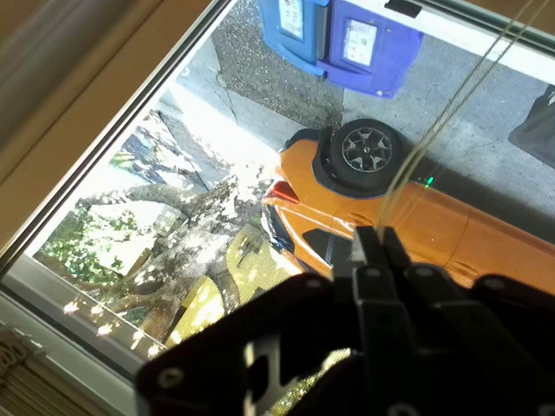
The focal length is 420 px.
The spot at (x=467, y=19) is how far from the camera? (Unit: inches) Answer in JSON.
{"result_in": 14.4}
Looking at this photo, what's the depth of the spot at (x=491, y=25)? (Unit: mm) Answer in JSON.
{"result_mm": 352}
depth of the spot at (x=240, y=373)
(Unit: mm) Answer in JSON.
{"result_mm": 89}
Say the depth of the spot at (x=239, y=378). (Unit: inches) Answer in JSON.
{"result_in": 3.4}
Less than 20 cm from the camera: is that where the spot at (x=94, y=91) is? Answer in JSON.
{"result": false}
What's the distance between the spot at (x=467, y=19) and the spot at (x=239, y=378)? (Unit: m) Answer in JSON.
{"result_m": 0.385}
